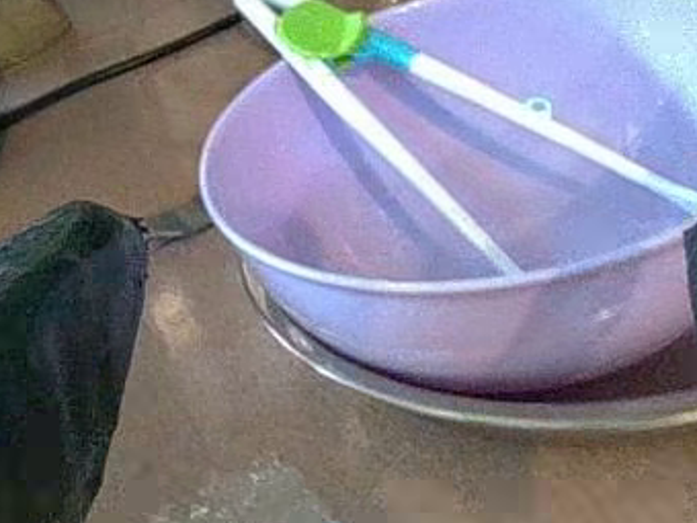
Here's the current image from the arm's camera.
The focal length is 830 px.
From the look of it, the lilac plastic bowl @ 521,173 is twenty-five centimetres from the camera.
Relative to the camera, the point at 667,413 sits at a depth of sixteen centimetres.
The depth of the point at 460,396 is eighteen centimetres.
The depth of the point at 620,156 is twenty-one centimetres.
The z-distance from the camera to the point at 445,353 is seventeen centimetres.
A straight line from the lilac plastic bowl @ 521,173 to the point at 460,396 would be ten centimetres long.
distance from the point at 445,353 to the point at 632,206 is roughly ten centimetres
